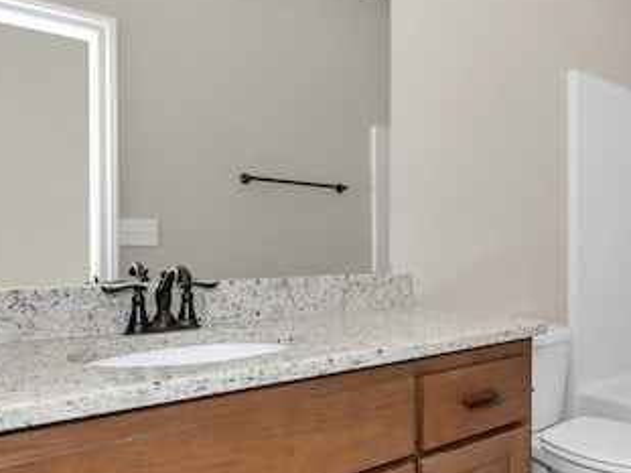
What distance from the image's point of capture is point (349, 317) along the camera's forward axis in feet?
4.78

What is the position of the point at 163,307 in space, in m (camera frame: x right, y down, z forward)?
(-0.32, 0.16, 1.33)

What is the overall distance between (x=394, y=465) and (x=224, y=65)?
41.4 inches

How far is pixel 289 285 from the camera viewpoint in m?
1.51

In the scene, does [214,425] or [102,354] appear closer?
[214,425]

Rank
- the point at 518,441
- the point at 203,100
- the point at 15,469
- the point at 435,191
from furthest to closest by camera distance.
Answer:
the point at 435,191 → the point at 203,100 → the point at 518,441 → the point at 15,469

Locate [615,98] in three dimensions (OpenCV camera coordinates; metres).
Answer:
(1.33, -0.62, 2.26)

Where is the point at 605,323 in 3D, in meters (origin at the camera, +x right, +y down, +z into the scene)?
(1.24, 0.37, 2.17)

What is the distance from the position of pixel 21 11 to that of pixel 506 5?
1452mm

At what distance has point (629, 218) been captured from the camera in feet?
7.55

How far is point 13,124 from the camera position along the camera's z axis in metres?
1.30

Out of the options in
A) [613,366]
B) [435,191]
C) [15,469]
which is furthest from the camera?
[613,366]

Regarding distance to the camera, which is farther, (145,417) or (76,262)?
(76,262)

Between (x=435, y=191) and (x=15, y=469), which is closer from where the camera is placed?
(x=15, y=469)

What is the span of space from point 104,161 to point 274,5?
62 cm

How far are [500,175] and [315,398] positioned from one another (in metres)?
1.26

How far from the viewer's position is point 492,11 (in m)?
1.89

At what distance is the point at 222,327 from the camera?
139cm

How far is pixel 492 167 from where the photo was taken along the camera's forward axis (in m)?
1.88

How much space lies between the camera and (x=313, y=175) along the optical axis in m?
1.60

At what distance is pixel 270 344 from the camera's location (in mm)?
1210

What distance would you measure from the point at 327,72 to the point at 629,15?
5.57 feet

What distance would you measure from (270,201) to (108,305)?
1.50 feet
